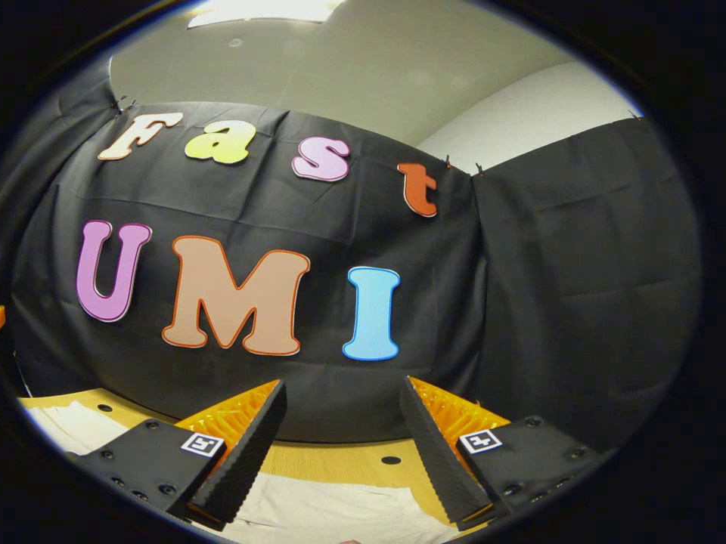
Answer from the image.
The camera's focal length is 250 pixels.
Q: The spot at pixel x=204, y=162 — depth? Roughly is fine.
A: approximately 20in
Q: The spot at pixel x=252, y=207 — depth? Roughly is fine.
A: approximately 22in
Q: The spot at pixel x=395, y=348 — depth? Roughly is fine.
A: approximately 26in
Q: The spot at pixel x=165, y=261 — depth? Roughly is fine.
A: approximately 17in
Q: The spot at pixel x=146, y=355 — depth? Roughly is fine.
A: approximately 15in
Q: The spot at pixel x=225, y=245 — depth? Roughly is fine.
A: approximately 20in
